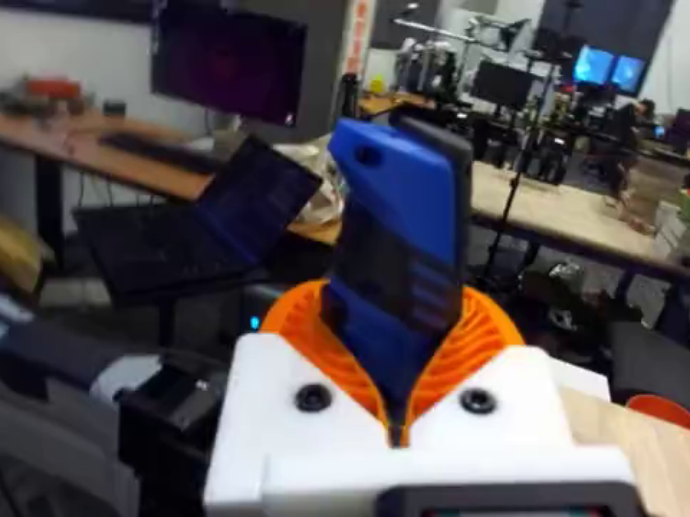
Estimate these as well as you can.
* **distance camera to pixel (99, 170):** 154 centimeters
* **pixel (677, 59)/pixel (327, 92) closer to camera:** Pixel (327, 92)
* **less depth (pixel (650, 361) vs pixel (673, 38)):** Pixel (650, 361)
